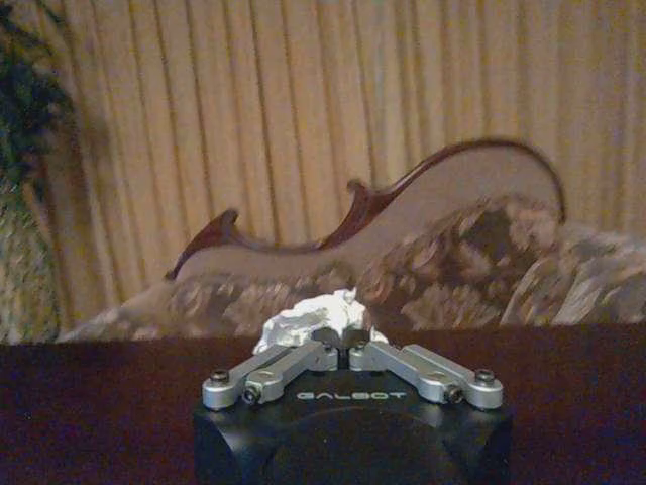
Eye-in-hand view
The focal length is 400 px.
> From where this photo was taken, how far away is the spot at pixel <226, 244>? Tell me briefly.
I'd estimate 1.75 m.
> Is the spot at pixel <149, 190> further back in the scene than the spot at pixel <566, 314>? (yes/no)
Yes.
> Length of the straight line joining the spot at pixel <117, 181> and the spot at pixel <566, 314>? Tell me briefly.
2.34 m
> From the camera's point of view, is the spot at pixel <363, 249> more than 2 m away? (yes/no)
No.
